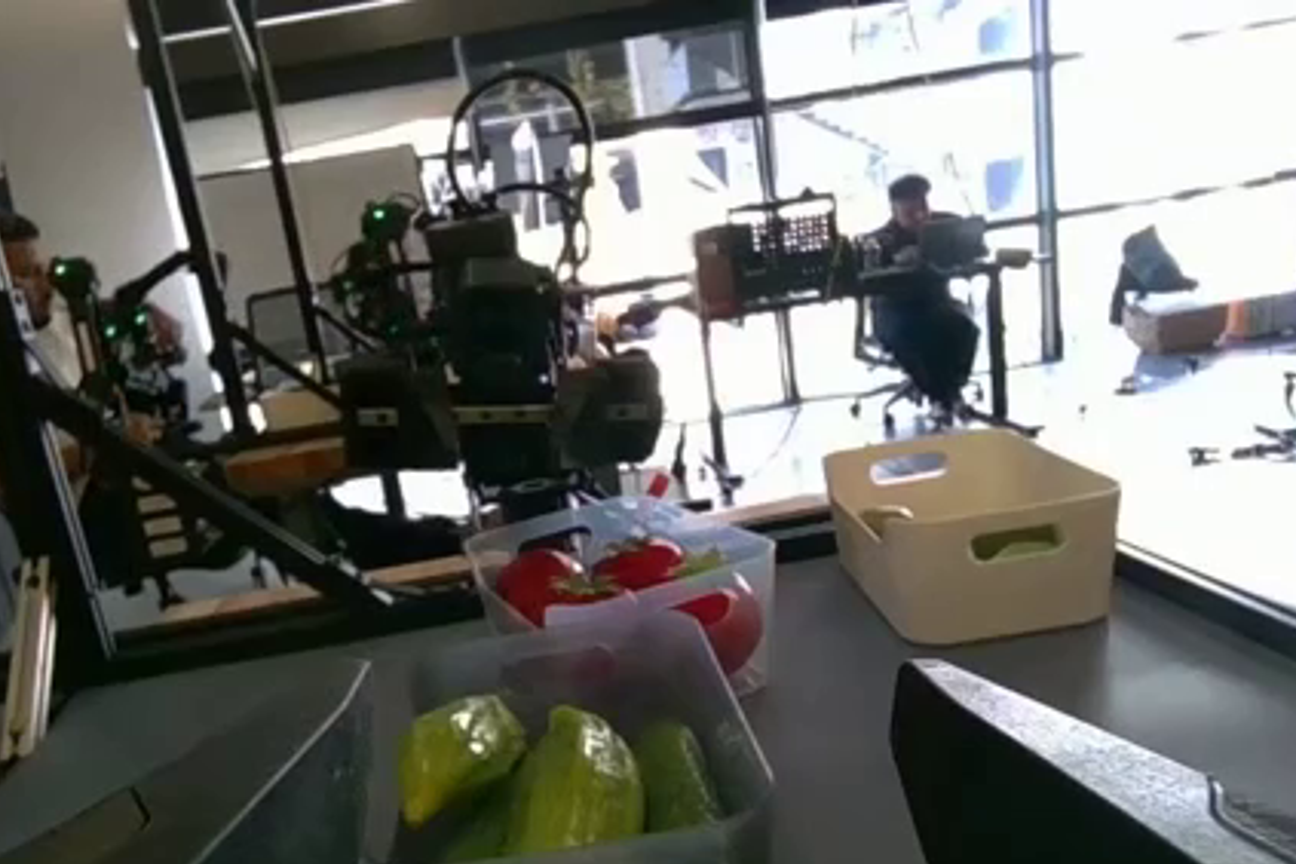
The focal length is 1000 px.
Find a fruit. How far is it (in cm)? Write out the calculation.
Location: (464, 739)
Opposite edges: (429, 715), (474, 791)
Span in pixels = √((474 − 429)² + (791 − 715)²) = 88 px
Real span ≈ 3.7 cm
Distance from the camera = focal length × real span ÷ span in pixels = 1000 × 3.7 ÷ 88 = 42.0 cm
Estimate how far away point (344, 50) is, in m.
3.296
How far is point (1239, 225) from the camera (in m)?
3.740
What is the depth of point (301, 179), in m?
2.851
